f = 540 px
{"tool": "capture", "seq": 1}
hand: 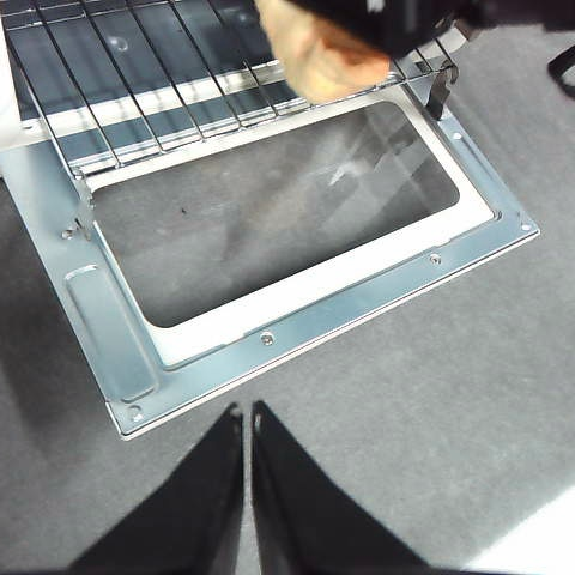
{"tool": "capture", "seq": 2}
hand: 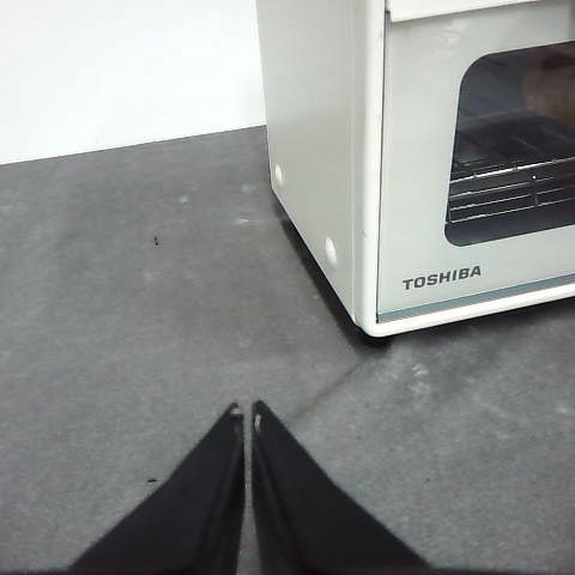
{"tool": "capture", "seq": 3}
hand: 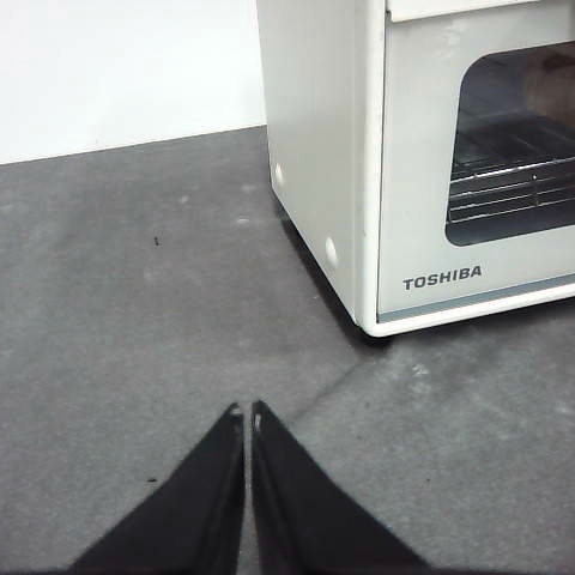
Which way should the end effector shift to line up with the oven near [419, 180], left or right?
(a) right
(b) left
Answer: (a) right
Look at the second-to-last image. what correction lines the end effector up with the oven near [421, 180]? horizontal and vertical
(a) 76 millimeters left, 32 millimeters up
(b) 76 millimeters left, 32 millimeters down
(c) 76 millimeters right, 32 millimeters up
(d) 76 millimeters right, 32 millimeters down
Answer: (c) 76 millimeters right, 32 millimeters up
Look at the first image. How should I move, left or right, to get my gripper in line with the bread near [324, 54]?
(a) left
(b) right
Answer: (b) right
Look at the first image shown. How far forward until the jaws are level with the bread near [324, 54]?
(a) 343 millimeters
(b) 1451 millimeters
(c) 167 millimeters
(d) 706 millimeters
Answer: (c) 167 millimeters
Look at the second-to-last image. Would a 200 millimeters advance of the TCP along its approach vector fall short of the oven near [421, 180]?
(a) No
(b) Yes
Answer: (a) No
